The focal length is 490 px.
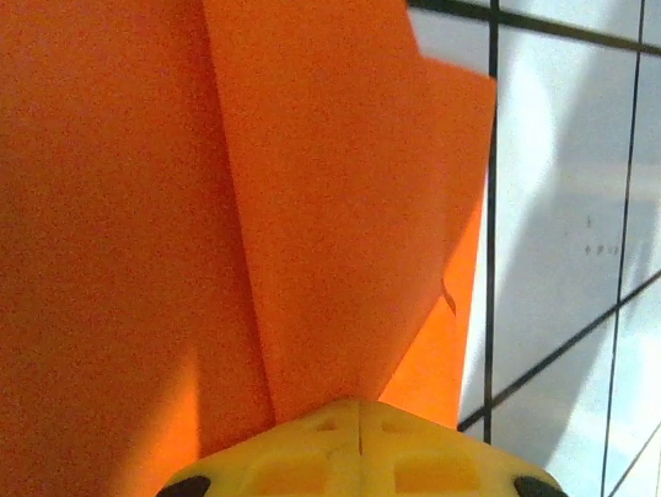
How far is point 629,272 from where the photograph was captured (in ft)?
0.655

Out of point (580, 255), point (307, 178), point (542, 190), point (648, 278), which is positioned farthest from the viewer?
point (648, 278)

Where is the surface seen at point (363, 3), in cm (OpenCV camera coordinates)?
(0.5, -4.0, 7.8)

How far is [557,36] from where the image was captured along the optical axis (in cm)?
13.0

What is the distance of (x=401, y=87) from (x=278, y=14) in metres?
0.027

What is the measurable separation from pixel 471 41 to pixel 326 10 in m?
0.045

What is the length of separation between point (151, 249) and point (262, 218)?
1.6cm

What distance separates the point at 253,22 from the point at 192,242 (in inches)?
1.23

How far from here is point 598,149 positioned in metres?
0.160

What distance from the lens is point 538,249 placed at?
0.140m

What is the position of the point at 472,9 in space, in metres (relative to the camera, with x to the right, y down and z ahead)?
(0.031, -0.052, 0.103)

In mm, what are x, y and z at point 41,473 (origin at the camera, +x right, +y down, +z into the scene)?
(-35, 27, 59)

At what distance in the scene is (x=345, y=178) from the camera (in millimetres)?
82

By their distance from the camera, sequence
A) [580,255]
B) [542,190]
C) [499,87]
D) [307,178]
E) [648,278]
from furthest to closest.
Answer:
[648,278]
[580,255]
[542,190]
[499,87]
[307,178]

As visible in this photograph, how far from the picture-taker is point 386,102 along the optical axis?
85 mm

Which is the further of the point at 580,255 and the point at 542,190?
the point at 580,255

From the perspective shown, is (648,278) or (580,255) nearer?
(580,255)

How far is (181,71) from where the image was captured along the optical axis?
6.3 cm

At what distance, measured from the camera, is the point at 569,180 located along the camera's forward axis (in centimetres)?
14.7

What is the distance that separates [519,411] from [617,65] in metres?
0.119

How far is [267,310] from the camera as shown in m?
0.075

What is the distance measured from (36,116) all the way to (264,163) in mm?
29
